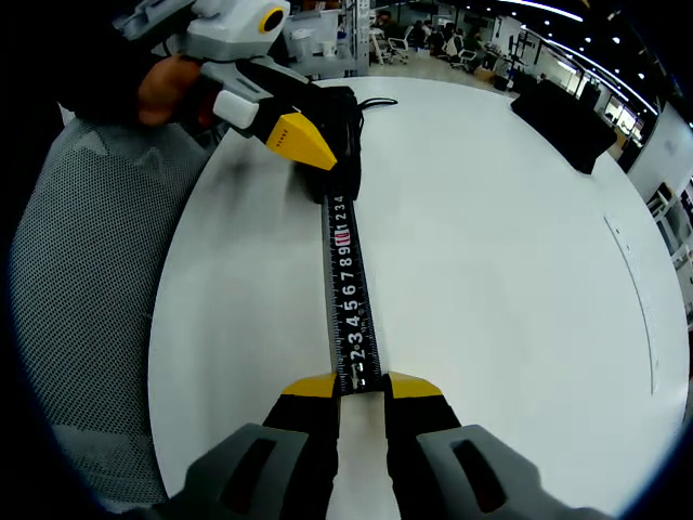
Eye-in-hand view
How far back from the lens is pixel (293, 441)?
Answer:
5.4 cm
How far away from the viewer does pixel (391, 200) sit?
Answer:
19.0 cm
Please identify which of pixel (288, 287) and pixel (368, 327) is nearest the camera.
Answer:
Pixel (368, 327)
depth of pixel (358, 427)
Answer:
11.0 cm
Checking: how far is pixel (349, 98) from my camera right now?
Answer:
13.9 cm
